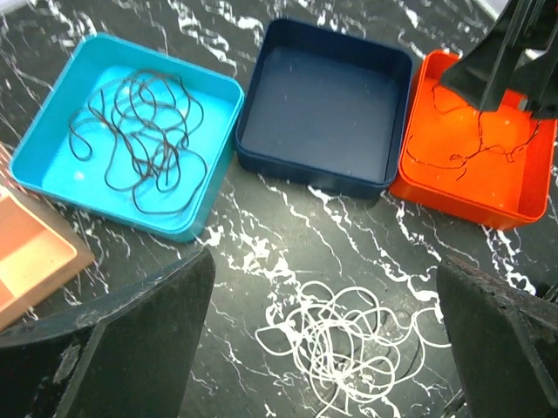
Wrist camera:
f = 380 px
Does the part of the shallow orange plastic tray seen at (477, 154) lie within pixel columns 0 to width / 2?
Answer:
no
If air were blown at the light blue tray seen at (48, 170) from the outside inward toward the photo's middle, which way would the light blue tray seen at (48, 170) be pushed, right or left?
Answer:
right
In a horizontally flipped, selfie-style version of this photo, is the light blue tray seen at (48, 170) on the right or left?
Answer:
right
